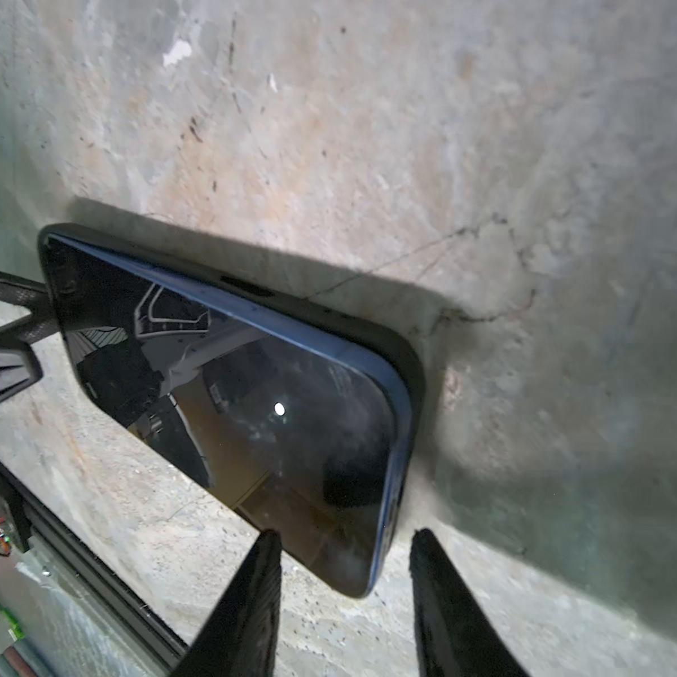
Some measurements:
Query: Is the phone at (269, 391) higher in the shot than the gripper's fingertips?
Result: Yes
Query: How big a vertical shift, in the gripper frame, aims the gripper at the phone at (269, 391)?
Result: 2.9 cm up
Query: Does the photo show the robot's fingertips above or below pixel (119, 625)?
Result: Above
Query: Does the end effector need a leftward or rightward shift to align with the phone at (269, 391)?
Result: Left
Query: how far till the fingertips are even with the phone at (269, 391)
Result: 2.3 cm
